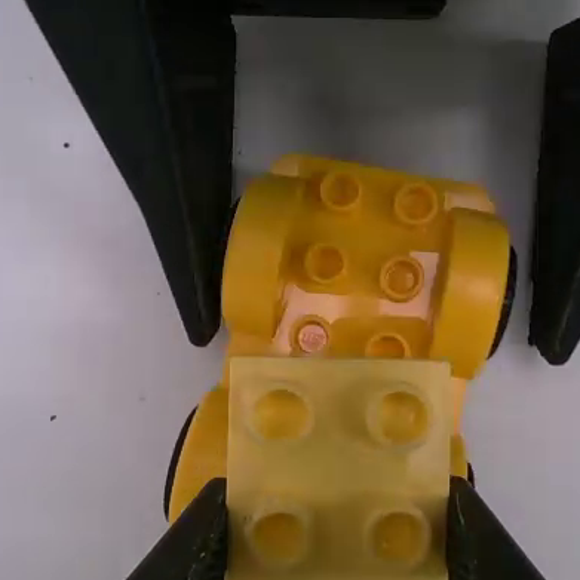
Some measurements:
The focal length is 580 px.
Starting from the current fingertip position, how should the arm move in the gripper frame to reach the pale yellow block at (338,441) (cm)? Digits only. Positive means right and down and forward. 0.2, -1.8, -0.4
